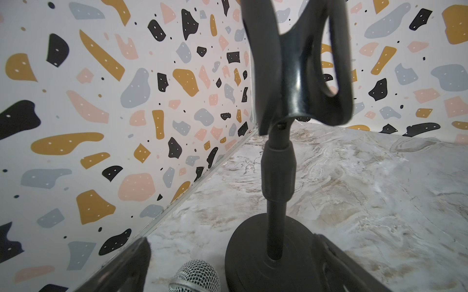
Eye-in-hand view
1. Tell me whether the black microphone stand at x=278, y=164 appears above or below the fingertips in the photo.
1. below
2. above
2. above
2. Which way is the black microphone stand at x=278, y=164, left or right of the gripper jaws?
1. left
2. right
2. right
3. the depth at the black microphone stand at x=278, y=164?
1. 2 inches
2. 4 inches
2. 4 inches
